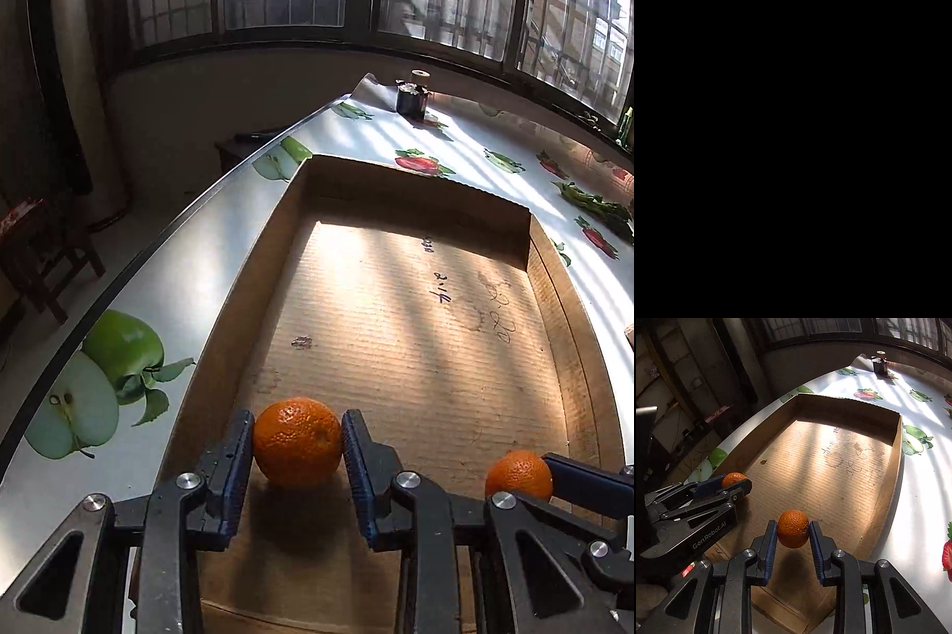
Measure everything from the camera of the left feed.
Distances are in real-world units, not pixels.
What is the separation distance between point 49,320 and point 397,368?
1.494m

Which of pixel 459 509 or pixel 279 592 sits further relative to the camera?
pixel 279 592

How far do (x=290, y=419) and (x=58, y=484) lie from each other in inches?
4.63

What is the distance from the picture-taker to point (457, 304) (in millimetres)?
192

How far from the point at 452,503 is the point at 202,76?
1.638 meters

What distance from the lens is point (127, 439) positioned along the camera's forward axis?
0.405 feet

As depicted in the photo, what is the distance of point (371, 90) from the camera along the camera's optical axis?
500mm

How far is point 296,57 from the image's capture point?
3.225 ft

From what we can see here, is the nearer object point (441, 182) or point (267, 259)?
point (267, 259)

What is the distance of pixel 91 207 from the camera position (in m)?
1.351

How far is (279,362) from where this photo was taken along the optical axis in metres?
0.160

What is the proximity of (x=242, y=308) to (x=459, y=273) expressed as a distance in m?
0.151

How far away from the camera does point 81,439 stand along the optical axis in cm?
11.4

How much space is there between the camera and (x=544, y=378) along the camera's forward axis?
16.2cm

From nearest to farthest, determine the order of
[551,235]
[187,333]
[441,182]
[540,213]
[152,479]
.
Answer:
[152,479]
[187,333]
[441,182]
[551,235]
[540,213]

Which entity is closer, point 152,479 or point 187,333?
point 152,479

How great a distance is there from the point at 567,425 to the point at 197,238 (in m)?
0.259

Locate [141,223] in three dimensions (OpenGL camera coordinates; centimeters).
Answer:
(-92.6, 51.2, -148.7)

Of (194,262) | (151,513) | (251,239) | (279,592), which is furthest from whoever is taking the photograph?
(251,239)

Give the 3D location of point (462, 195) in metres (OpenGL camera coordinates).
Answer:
(0.122, 0.102, -0.236)

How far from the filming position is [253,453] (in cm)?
10.4

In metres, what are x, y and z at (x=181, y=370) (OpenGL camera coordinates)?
(-0.069, -0.027, -0.153)

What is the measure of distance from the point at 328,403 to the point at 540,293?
7.36 inches
